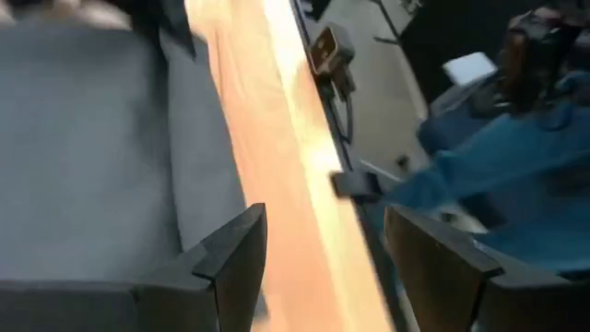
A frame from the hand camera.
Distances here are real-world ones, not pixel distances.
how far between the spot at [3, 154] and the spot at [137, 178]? distance from the spot at [3, 154] to the spot at [137, 178] is roughly 0.078 m
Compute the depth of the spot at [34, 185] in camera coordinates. From the look of it, the spot at [34, 185] is 0.191 m from the camera.
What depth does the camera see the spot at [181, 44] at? The camera is separated from the spot at [181, 44] by 0.286 m.
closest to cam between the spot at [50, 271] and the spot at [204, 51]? Looking at the spot at [50, 271] and the spot at [204, 51], the camera sits closer to the spot at [50, 271].
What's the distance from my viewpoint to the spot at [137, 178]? Relative to the camera, the spot at [137, 178] sits at a depth of 0.225 m.
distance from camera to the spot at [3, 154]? The spot at [3, 154] sits 0.190 m from the camera.
